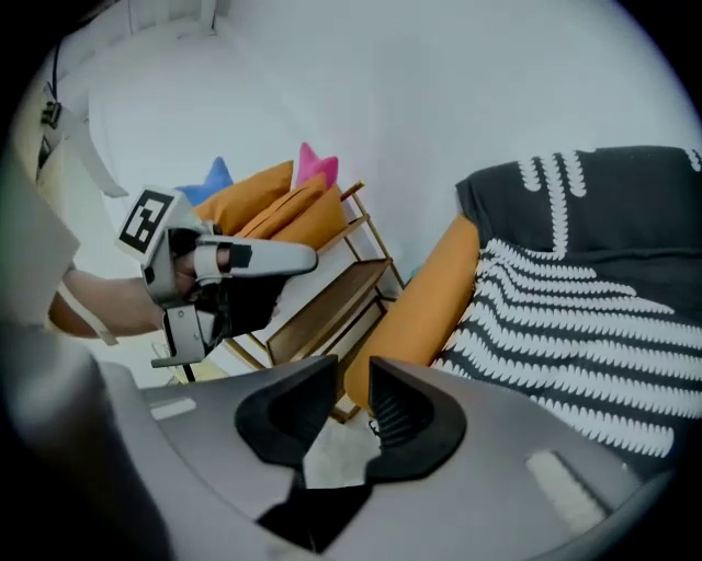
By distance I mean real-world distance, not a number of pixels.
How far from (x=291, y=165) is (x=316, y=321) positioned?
598 millimetres

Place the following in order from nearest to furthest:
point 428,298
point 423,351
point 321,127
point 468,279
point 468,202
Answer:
point 423,351 < point 428,298 < point 468,279 < point 468,202 < point 321,127

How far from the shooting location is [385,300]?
1.03m

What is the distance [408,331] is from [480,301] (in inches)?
6.53

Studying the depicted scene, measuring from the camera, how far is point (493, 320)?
0.901 ft

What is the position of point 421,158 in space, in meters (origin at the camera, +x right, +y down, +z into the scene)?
(0.249, -0.440, 0.508)

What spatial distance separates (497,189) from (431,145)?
268 mm

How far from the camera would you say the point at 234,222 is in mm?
390

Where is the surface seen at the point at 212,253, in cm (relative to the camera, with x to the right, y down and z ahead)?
(-12.1, -2.1, 11.7)

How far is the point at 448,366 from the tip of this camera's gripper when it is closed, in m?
0.21

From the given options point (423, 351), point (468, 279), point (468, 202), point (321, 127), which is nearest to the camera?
point (423, 351)

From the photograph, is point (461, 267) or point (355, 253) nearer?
point (461, 267)

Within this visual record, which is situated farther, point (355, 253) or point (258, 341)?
point (355, 253)

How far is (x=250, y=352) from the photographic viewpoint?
2.227ft

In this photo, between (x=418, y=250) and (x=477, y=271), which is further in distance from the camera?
(x=418, y=250)

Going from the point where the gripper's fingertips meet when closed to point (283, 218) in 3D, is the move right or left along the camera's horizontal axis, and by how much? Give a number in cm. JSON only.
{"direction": "left", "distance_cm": 20.0}

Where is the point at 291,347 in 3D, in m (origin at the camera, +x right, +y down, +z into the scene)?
(-0.232, 0.261, 0.570)

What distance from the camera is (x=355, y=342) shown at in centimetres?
101.1

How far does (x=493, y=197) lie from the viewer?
0.37m

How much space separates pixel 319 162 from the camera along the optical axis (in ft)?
1.86

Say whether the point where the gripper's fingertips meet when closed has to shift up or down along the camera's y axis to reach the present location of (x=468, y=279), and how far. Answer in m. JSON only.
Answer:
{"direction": "up", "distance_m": 0.048}

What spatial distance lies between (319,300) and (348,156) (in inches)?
28.48

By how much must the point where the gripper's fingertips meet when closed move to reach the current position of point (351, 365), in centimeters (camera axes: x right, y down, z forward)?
(0.3, 9.8, 16.1)

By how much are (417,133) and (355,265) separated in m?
0.68

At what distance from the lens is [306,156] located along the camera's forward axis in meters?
0.60

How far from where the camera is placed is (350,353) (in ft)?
3.12

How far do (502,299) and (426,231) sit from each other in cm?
48.2
